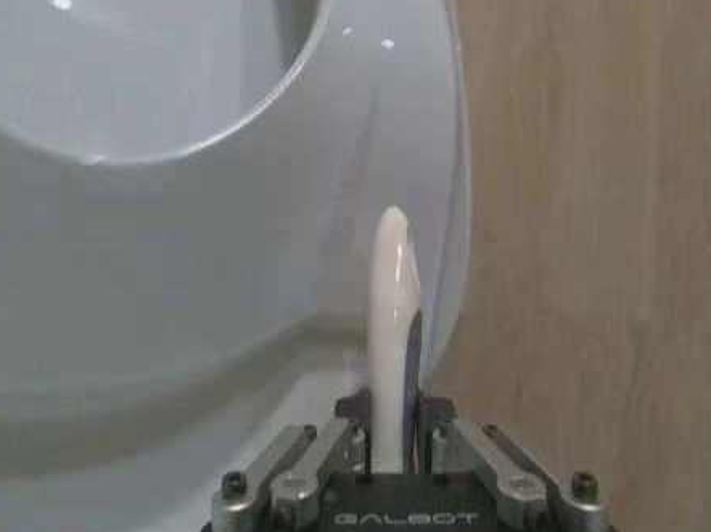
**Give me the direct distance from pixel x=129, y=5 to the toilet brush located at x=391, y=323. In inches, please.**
7.2 in.

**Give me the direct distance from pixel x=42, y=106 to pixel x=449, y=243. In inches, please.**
7.5 in.

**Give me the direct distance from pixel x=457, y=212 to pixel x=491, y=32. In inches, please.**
19.5 in.

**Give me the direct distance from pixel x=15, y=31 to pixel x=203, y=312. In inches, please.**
5.4 in.

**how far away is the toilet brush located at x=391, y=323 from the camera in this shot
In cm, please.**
18.6 cm.

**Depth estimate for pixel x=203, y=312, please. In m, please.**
0.178 m.

